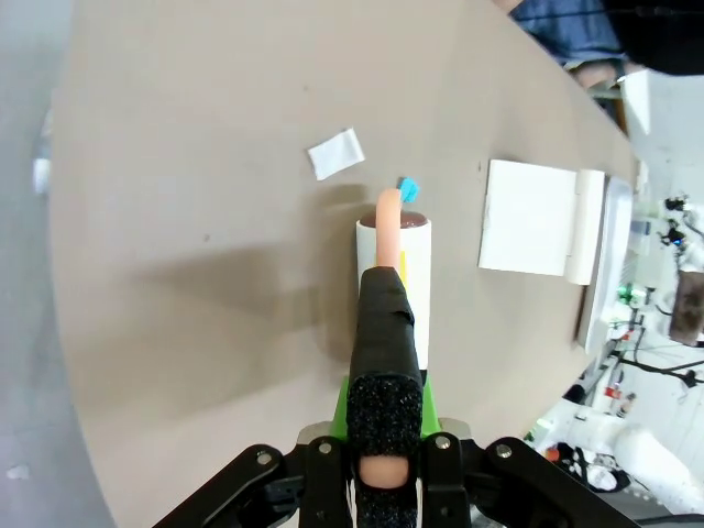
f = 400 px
The pale scrap is approximately 2 cm in width.
